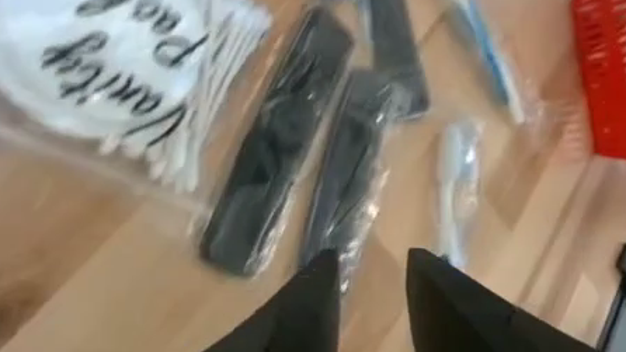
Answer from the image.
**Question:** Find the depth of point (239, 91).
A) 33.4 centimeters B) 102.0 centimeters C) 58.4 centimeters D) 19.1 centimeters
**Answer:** D

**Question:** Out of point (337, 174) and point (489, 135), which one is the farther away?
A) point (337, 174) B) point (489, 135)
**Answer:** B

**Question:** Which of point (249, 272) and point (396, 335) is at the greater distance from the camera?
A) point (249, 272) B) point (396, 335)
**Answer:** B

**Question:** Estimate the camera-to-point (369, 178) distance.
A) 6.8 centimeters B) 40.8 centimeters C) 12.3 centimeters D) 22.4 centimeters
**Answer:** D

